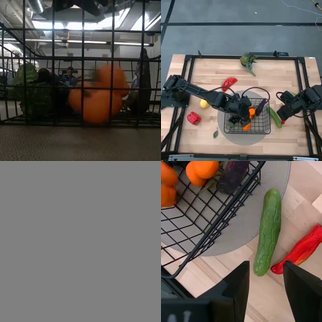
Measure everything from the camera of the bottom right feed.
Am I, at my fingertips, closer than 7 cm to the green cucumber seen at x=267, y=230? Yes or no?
No
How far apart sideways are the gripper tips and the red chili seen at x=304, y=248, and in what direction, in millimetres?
Close to 72 mm right.
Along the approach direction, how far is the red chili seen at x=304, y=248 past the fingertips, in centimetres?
About 13.0 cm, forward only.
